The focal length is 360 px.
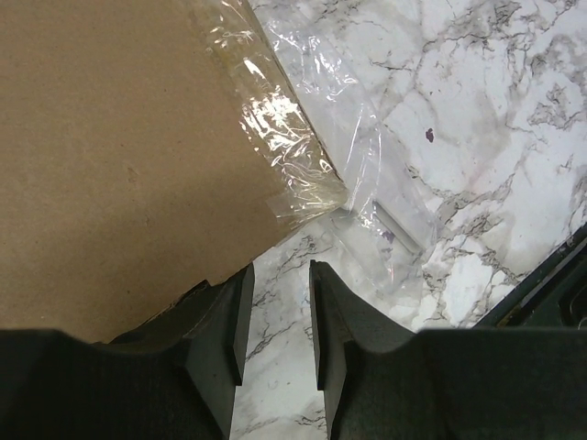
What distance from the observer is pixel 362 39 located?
223 millimetres

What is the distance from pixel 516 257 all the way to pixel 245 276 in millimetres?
250

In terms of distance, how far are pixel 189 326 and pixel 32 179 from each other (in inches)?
2.48

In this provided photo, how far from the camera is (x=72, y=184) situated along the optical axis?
0.338ft

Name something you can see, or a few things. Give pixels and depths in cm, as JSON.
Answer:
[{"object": "carton", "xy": [110, 165], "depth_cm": 10.7}]

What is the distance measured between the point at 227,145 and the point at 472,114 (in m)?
0.219

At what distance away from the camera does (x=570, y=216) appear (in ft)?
1.076

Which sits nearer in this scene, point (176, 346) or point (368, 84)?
point (176, 346)

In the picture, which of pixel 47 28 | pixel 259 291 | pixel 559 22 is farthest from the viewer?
pixel 559 22

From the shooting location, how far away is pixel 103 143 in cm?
10.7

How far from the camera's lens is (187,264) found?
11.3cm

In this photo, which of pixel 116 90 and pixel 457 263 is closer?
pixel 116 90

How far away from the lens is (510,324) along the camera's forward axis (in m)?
0.284

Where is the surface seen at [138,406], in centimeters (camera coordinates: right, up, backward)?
(-2.4, -2.8, -5.5)

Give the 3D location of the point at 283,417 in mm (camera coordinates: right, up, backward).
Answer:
(-7, -102, -188)

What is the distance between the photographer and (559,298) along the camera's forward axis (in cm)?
31.4

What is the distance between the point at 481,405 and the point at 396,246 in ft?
0.671

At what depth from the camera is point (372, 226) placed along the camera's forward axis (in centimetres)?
21.9
